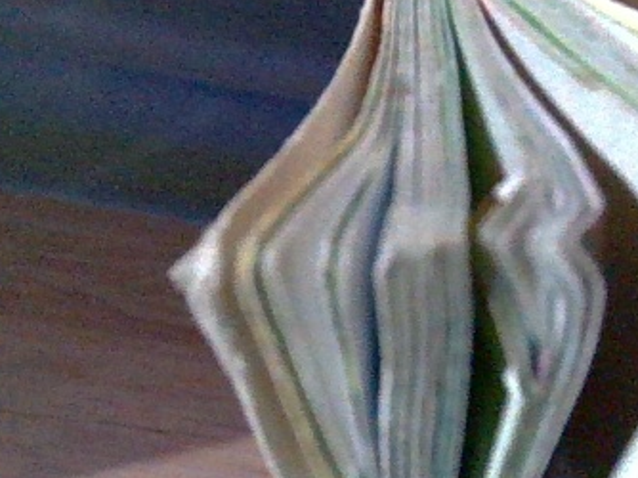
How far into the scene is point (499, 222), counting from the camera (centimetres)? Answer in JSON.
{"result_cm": 6.0}

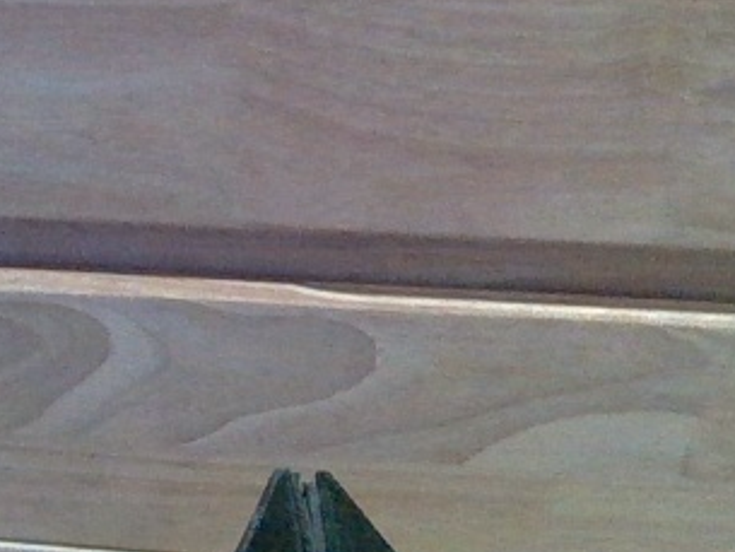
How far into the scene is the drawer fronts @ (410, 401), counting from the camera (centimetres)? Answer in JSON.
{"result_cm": 37.8}

